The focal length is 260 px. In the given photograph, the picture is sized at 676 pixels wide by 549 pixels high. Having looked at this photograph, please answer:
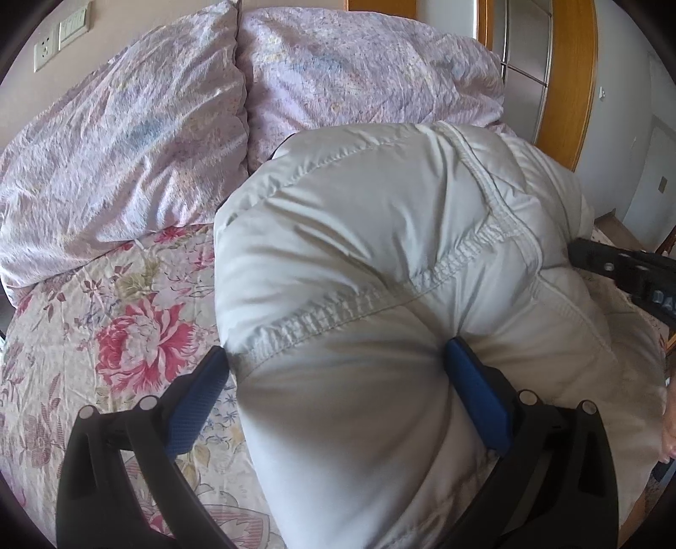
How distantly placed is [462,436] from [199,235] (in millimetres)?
326

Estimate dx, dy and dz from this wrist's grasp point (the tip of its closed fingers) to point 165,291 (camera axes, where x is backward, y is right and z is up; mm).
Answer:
(-96, -177, 18)

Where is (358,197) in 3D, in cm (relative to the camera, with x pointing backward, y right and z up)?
(-10.9, 1.0, 3.4)

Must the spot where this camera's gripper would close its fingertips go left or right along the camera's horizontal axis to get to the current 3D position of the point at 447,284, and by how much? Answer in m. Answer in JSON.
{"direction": "right", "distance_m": 0.049}

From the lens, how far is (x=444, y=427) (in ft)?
0.26

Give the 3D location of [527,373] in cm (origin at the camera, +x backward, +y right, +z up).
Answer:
(-8.3, 8.2, -4.2)

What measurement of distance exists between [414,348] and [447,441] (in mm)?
40

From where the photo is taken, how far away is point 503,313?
10.0 cm

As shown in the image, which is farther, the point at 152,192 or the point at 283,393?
the point at 152,192

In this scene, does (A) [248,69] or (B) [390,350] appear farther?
(A) [248,69]

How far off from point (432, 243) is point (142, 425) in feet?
0.42

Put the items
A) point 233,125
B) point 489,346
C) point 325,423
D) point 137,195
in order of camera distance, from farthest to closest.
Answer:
point 233,125 → point 137,195 → point 489,346 → point 325,423

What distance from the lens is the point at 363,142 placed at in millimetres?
122

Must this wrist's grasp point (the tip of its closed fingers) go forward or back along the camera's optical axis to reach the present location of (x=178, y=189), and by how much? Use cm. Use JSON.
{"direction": "forward", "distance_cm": 13.5}

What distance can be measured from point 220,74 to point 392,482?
1.385 ft

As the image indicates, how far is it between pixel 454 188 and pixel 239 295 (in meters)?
0.11

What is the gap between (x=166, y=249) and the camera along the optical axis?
0.893 ft

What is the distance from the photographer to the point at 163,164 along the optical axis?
0.25 meters

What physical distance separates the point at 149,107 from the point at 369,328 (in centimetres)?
37.7

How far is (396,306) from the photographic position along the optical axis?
100 millimetres

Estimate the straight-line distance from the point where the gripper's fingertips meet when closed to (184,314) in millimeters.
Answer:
158

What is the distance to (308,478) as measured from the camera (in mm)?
67

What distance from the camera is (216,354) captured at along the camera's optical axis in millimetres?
97

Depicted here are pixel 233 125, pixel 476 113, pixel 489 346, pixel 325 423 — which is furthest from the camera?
pixel 476 113

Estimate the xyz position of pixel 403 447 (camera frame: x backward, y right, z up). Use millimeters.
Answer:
(-73, 23, -60)

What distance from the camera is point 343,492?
63 mm

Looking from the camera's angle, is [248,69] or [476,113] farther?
[476,113]
